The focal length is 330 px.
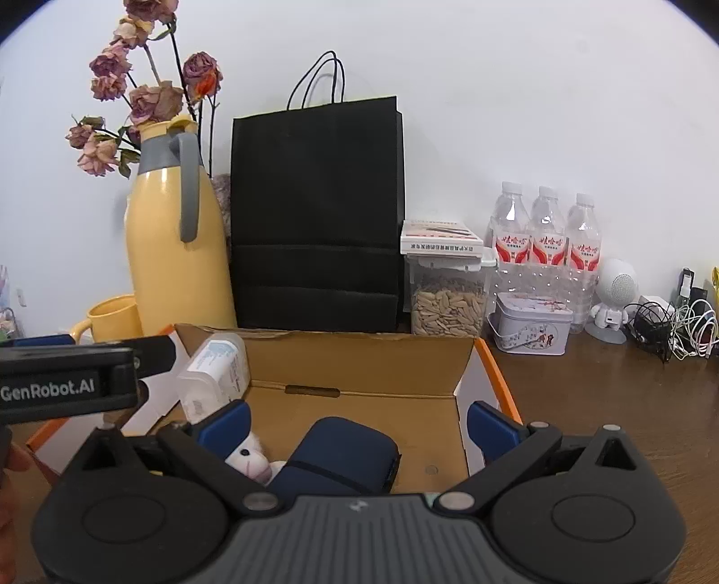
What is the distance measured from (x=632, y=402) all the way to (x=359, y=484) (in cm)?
34.2

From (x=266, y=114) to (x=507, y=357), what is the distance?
47.7cm

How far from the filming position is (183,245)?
0.340 metres

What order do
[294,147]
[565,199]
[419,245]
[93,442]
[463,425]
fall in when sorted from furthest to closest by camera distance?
[565,199], [294,147], [419,245], [463,425], [93,442]

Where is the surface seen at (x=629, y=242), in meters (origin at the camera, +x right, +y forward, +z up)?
(0.473, 0.432, 0.144)

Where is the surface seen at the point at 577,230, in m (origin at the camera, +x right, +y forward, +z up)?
(0.336, 0.422, 0.145)

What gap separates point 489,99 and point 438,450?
49.9 cm

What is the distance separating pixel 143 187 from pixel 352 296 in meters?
0.315

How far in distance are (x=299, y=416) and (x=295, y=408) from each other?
1.4 centimetres

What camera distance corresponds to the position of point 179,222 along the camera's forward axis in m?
0.330

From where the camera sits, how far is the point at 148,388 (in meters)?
0.277

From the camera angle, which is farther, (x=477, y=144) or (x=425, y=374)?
(x=477, y=144)

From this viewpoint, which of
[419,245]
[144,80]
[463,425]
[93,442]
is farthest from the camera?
[144,80]

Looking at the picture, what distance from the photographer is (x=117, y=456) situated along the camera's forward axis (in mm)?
62

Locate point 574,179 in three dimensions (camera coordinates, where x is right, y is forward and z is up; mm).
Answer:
(349, 423, 235)

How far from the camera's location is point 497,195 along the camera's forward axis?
1.534ft

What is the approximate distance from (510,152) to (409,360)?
37.6 centimetres

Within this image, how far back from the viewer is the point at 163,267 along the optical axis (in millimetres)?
341

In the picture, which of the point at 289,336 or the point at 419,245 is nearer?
the point at 289,336

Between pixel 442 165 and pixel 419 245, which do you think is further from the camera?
pixel 442 165

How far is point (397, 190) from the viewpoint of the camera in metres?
0.391

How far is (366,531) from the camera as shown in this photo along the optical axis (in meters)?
0.048

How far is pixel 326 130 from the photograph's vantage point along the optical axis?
0.387 meters
